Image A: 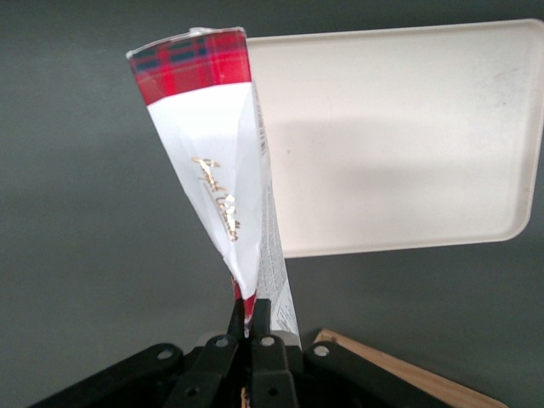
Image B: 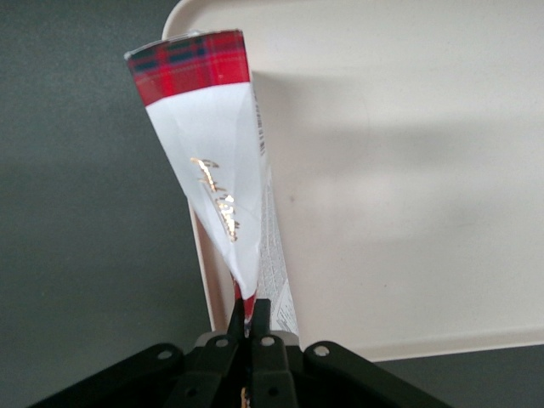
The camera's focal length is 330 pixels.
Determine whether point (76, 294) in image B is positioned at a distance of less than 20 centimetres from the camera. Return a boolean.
false
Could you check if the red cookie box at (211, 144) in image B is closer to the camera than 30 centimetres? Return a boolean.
true
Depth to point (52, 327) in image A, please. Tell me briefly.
46.8 centimetres, roughly.
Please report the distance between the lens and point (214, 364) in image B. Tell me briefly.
Close to 10.2 centimetres.
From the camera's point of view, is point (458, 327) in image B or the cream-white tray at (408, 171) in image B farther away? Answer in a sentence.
I think point (458, 327) in image B.
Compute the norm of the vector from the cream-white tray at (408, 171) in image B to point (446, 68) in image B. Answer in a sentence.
It's about 6.8 centimetres.
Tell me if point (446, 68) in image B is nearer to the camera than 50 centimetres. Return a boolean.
true
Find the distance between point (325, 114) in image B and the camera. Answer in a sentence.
The depth is 21.4 centimetres.
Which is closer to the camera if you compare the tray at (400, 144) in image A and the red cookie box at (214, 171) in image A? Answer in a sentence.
The red cookie box is closest.
